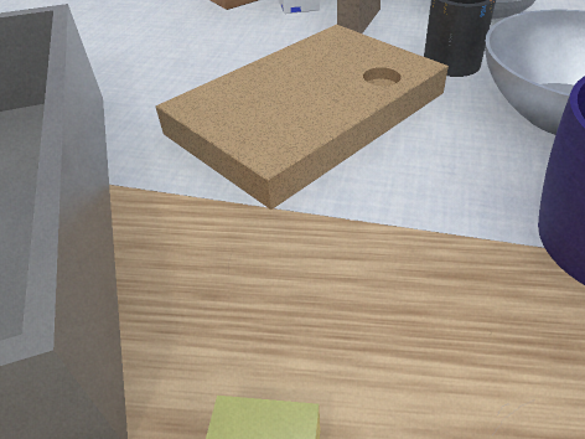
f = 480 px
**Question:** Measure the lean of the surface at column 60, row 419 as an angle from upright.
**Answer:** 0 deg

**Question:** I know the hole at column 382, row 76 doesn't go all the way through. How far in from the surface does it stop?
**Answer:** 7 mm

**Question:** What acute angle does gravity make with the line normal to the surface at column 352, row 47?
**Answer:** 0 deg

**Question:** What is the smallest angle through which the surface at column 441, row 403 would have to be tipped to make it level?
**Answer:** 0 deg

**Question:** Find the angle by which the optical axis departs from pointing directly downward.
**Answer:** 45 deg

